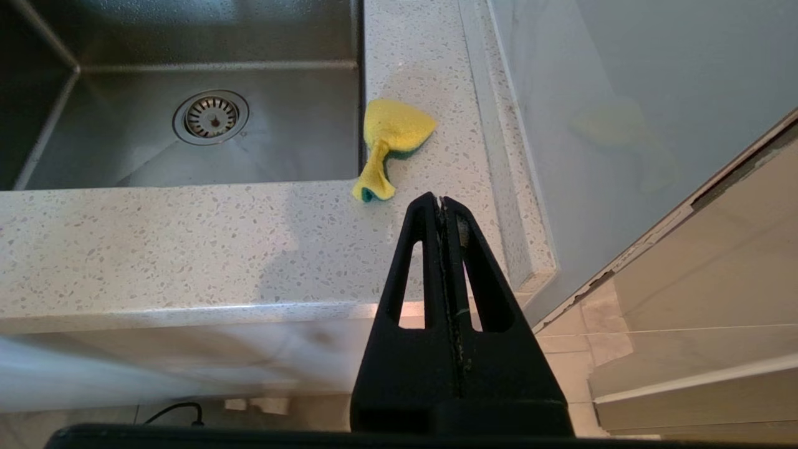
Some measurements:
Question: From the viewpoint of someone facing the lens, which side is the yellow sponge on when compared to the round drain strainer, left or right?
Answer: Left.

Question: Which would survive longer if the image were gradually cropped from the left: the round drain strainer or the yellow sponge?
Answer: The yellow sponge.

